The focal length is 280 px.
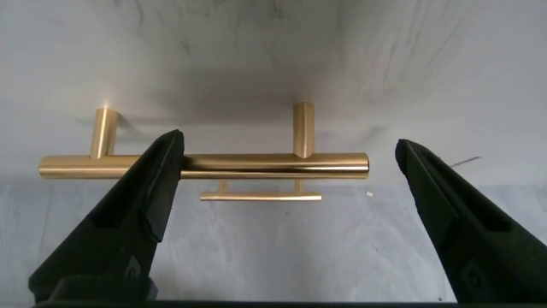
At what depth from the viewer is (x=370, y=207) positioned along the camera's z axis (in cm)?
49.1

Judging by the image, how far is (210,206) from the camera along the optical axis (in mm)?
494

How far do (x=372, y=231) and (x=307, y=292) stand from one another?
0.153m

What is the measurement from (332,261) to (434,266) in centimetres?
17.0

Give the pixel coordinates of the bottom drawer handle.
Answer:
(260, 197)

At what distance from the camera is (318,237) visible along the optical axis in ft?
1.581

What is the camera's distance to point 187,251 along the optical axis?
0.487 metres

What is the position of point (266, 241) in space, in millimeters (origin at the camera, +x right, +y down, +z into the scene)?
(-12, 153, 482)

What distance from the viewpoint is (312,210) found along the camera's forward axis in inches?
19.35

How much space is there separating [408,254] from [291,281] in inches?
7.97

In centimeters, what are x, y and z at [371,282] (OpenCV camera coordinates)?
(16.4, 21.7, 46.7)

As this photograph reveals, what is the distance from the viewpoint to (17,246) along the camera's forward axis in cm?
51.0

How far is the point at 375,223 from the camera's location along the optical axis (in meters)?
0.484

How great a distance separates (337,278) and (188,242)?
0.263 metres

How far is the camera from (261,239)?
0.483m
